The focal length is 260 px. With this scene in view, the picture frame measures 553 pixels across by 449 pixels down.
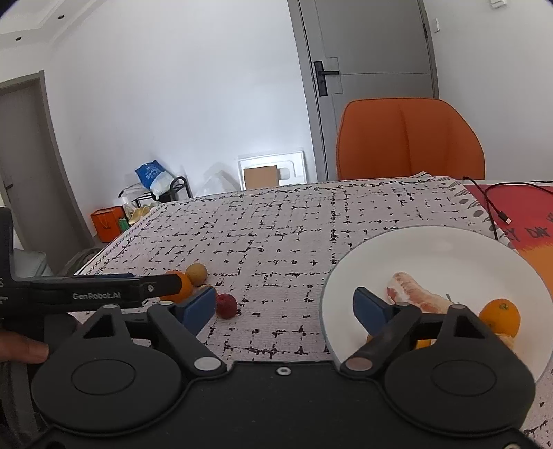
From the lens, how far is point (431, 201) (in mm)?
366

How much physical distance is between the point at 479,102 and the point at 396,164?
29.32 inches

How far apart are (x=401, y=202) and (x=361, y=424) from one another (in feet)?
1.274

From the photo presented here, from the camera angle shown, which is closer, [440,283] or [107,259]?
[440,283]

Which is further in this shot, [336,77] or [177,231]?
[336,77]

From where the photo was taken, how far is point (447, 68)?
1.069 m

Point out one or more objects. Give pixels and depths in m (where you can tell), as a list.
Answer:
- red fruit (226,306): 0.234 m
- white plate (432,249): 0.234 m
- orange (500,313)
- red mat (512,214)

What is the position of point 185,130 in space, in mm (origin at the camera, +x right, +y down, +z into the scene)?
(-745, -728, 1739)

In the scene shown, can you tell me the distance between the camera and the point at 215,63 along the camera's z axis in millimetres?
1462

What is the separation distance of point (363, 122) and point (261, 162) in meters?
1.154

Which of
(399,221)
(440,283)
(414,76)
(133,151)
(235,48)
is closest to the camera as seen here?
(440,283)

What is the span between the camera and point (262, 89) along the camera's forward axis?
1.522 m

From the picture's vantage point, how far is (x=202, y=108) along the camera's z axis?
1.643m

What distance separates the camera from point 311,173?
1.742 metres

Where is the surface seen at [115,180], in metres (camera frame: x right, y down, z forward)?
(-1.586, -0.446, 2.028)

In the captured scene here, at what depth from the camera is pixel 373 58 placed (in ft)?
4.220

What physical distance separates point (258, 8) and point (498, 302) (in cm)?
187.3

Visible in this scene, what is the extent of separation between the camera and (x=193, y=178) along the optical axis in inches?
75.34
